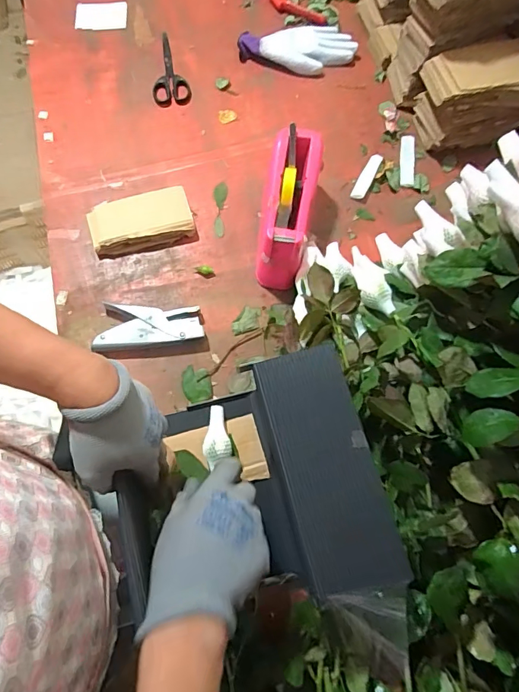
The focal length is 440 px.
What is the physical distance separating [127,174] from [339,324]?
42.5 cm

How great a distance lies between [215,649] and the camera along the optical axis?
0.321 meters

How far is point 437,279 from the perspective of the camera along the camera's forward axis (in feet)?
1.429

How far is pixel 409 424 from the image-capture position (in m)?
0.444

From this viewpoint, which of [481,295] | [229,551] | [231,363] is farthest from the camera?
[231,363]

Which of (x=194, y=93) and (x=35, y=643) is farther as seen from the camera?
(x=194, y=93)

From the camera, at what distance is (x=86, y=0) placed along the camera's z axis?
2.599 feet

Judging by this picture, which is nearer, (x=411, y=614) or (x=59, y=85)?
(x=411, y=614)

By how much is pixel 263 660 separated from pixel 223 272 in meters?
0.481

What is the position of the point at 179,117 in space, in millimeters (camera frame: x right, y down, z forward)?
(-140, -397, 744)

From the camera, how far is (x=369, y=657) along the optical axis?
45.2 cm

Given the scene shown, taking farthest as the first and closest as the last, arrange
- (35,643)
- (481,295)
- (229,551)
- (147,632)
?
(481,295) > (229,551) > (147,632) > (35,643)

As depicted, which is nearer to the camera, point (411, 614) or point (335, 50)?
point (411, 614)

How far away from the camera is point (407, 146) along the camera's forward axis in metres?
0.744

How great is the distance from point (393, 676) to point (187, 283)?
51.5 cm

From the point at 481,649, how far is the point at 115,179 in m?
0.761

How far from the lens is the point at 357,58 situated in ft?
2.615

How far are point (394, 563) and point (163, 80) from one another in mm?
795

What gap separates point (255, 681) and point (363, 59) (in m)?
0.947

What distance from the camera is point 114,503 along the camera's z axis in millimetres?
542

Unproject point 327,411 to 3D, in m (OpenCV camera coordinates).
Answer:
(0.062, 0.061, 0.422)

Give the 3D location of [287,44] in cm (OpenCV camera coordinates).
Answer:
(4.7, -53.5, 77.4)

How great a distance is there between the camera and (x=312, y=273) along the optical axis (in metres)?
0.542
